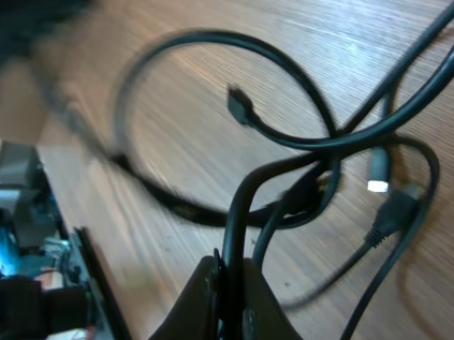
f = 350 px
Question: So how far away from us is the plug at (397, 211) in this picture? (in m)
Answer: 0.234 meters

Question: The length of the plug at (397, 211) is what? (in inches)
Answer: 2.1 inches

